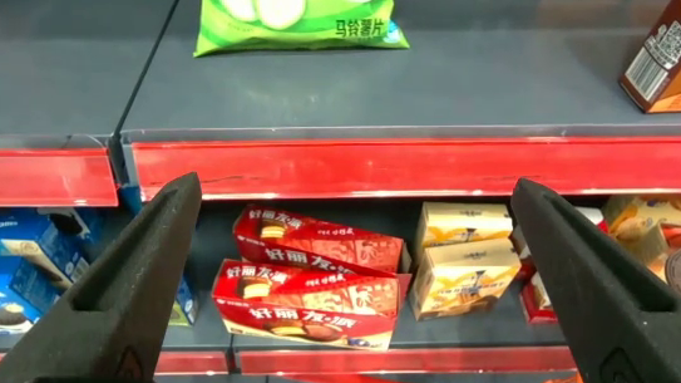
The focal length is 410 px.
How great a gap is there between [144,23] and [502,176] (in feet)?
1.12

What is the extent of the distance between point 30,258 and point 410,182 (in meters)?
0.55

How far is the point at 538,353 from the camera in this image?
60.2 centimetres

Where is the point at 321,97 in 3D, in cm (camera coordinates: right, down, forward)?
(-1.4, -7.0, 30.6)

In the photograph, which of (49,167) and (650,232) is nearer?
(49,167)

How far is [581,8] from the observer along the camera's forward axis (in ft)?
1.40

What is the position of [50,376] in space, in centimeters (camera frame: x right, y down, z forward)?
(-4.5, 2.9, 6.1)

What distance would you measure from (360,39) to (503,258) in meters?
0.36

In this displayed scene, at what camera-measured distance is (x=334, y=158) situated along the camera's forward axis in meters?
0.28

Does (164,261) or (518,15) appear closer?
(164,261)

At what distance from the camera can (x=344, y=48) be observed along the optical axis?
1.148ft

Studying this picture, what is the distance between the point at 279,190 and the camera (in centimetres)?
28.5

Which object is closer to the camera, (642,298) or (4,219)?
(642,298)

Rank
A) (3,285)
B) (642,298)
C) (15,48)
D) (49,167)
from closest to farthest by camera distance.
(642,298)
(49,167)
(15,48)
(3,285)

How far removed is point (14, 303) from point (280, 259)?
1.175 ft

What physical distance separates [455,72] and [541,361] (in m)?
0.49

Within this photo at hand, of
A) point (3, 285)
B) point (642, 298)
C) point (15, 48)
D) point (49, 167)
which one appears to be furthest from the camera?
point (3, 285)

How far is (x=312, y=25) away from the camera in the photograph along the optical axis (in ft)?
1.04

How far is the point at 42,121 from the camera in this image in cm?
27.3

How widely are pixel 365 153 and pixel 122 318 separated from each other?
0.23m

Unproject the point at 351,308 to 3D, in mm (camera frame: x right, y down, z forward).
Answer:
(13, 145, 503)

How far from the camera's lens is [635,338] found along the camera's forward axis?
7.4 cm

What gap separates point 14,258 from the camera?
0.54 m
